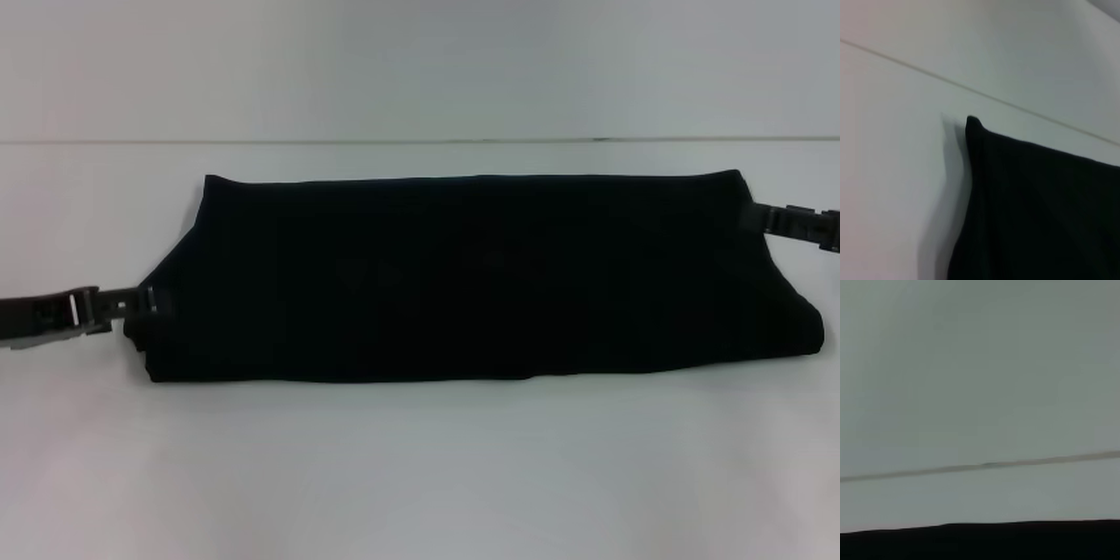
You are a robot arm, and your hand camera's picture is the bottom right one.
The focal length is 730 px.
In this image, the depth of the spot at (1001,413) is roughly 520 mm.
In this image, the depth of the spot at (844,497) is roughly 534 mm.
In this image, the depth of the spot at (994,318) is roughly 635 mm.
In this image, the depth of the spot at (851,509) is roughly 519 mm.
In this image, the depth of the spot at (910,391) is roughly 608 mm.
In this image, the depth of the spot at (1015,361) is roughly 563 mm.
